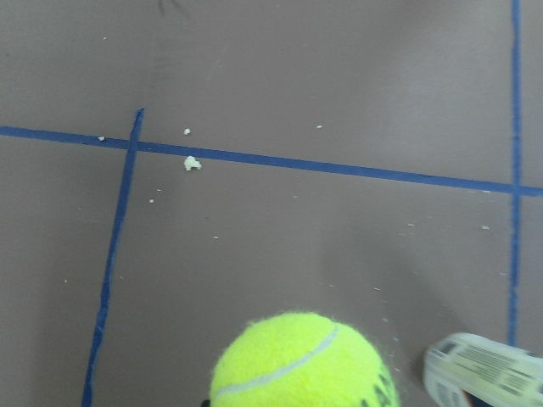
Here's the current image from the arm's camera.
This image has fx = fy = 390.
Relative to the camera, pixel (406, 120) sits at a depth of 0.421 m.
Relative to the camera, pixel (394, 320) sits at a depth of 0.390 m.
Relative to the camera, pixel (541, 170) sits at a depth of 0.420 m.
Relative to the camera, pixel (249, 61) sits at a depth of 0.422 m.
Relative to the camera, pixel (457, 80) sits at a depth of 0.430 m.
Relative to the camera, pixel (400, 316) sits at a depth of 0.391 m.
